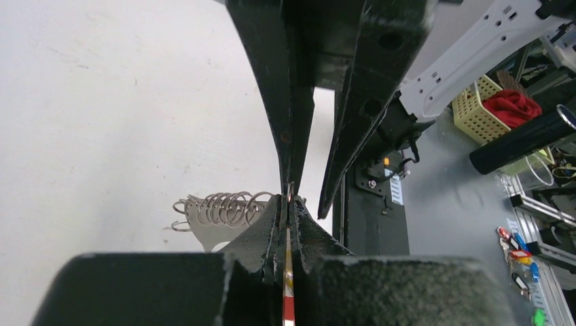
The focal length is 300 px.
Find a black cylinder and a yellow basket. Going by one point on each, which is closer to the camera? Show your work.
Black cylinder: at (553, 125), depth ≈ 62.7 cm
Yellow basket: at (477, 121), depth ≈ 79.0 cm
Depths: 62.7 < 79.0
Closer: black cylinder
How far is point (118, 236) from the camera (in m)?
0.333
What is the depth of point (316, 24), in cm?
11.6
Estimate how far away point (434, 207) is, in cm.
61.8
